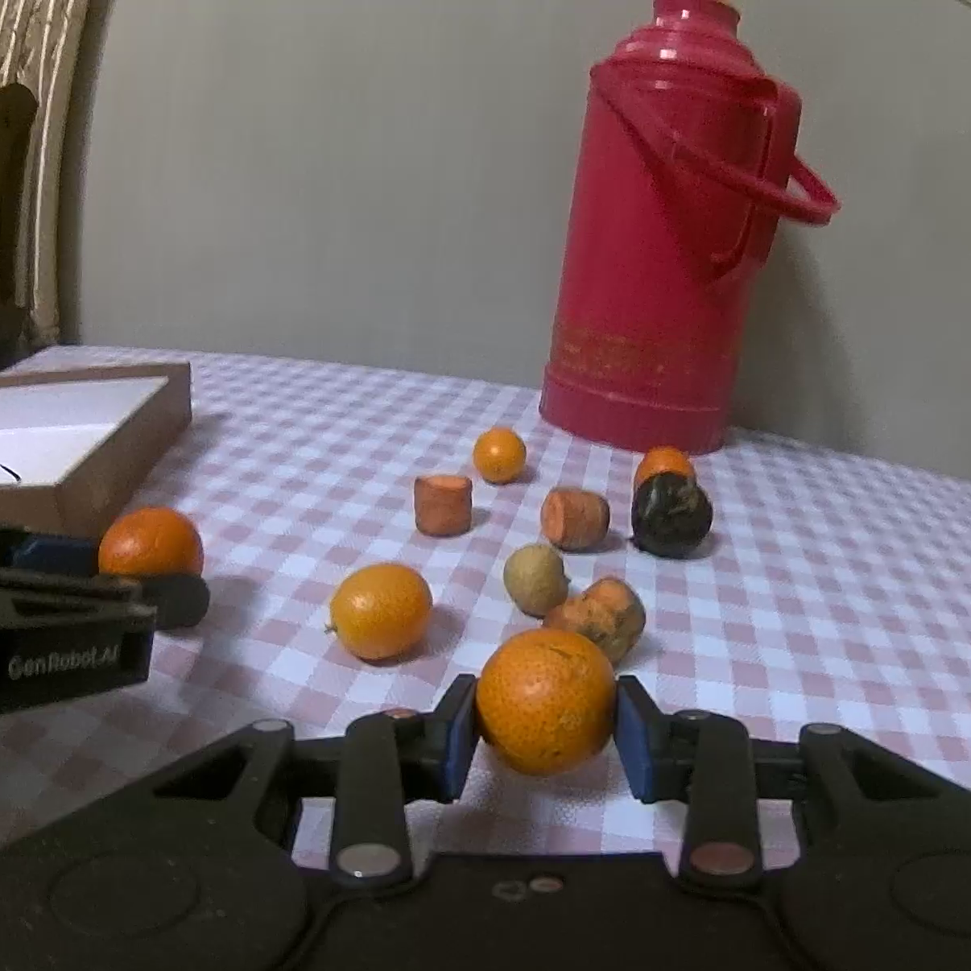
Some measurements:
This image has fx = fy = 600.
Query: Moving straight at a fixed speed, which of the red flask or the fruit near (x=546, y=692) would take the camera more seconds to touch?
Result: the red flask
Query: If the two were slid sideways, each keeping its distance from the camera, until they overlapped in the picture, which of the fruit near (x=546, y=692) or the red flask would be on top?
Result: the fruit
